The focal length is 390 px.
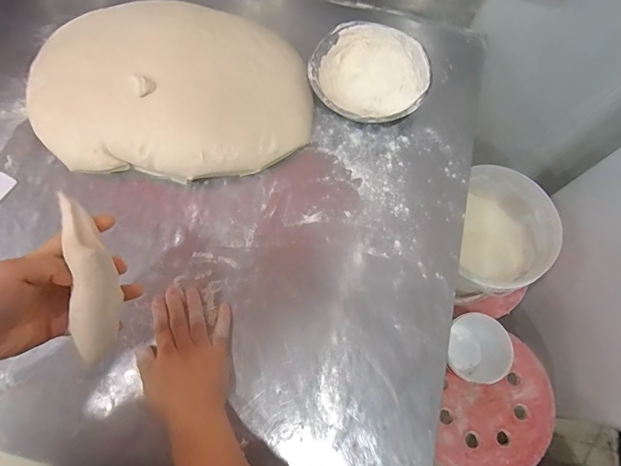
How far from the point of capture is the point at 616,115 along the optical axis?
798 mm

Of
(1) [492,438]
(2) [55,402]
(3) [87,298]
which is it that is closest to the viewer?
(3) [87,298]

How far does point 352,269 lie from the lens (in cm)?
52.5

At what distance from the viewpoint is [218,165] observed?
0.535 metres

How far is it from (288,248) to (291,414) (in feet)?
0.675

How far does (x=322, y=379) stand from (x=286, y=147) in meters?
0.316

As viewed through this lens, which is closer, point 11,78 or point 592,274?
point 11,78

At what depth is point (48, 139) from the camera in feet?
1.833

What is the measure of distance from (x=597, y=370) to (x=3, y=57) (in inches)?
48.50

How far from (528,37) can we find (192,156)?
0.633m

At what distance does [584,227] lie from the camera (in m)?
0.815

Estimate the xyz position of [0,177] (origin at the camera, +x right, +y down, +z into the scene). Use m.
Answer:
(-0.427, -0.077, 0.537)

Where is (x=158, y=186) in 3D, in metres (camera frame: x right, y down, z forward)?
(-0.217, -0.066, 0.555)

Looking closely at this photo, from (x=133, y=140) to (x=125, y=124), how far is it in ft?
0.076

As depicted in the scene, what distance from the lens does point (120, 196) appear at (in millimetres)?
543

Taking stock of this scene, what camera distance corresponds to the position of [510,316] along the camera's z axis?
1.020m

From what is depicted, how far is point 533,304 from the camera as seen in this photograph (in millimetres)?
967

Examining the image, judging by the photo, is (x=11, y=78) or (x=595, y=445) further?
(x=595, y=445)

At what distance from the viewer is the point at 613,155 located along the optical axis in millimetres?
724

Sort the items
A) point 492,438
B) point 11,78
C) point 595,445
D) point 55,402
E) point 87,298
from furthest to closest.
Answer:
point 595,445
point 492,438
point 11,78
point 55,402
point 87,298

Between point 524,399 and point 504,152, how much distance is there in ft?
1.860

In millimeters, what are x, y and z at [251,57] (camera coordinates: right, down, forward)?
(-86, -259, 574)

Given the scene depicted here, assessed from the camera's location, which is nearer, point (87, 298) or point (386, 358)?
point (87, 298)
